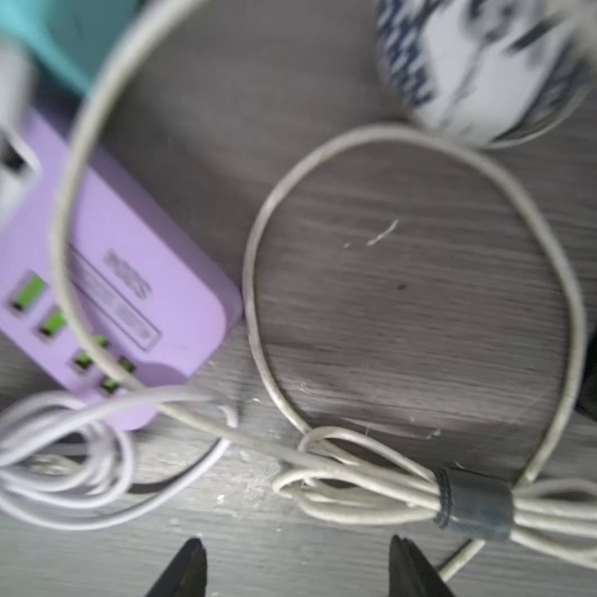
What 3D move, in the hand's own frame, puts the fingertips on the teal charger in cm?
6 centimeters left; 11 centimeters up; 5 centimeters forward

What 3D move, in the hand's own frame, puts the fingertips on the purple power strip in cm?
4 centimeters left; 5 centimeters up; 3 centimeters forward

